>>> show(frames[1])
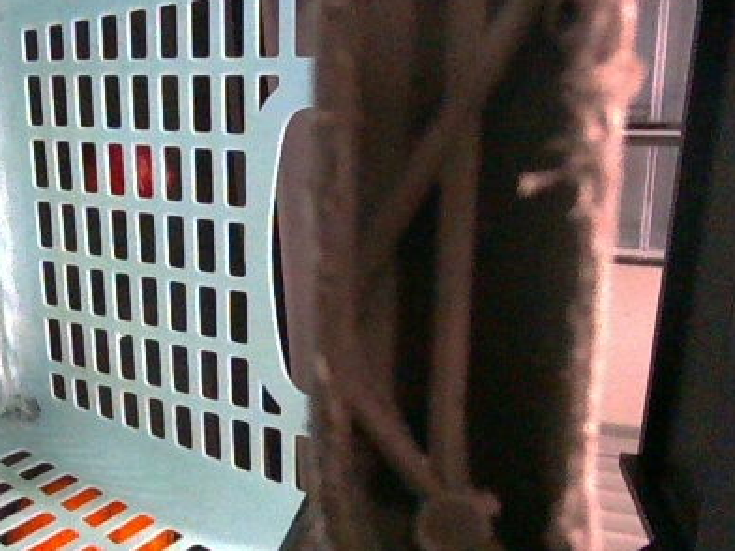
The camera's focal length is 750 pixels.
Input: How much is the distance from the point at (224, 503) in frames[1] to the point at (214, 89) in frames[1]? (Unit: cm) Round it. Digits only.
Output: 17
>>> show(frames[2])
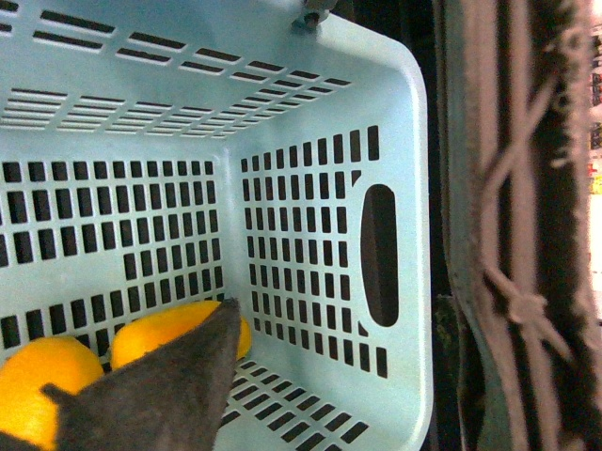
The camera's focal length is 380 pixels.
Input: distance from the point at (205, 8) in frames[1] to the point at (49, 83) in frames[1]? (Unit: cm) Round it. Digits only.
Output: 9
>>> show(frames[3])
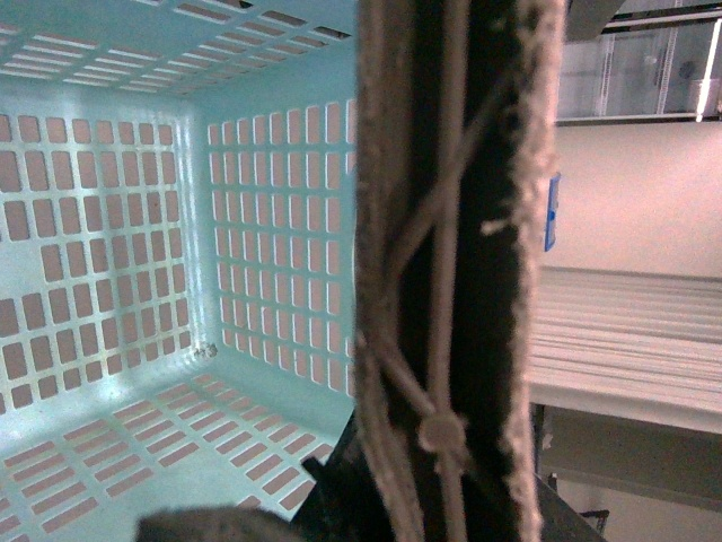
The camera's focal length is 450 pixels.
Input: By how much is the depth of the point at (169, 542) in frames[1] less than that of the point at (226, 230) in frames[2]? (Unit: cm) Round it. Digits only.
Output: 6
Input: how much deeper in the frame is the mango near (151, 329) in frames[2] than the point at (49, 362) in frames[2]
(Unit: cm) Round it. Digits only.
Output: 5
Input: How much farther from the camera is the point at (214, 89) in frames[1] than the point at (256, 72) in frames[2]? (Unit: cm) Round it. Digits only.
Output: 8
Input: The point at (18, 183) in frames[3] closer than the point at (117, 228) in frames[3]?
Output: yep
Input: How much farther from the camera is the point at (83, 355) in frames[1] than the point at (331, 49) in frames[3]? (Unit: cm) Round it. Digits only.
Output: 10
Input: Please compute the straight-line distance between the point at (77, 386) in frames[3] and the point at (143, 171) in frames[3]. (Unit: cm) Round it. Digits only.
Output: 15
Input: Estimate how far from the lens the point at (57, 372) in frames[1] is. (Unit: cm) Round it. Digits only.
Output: 34
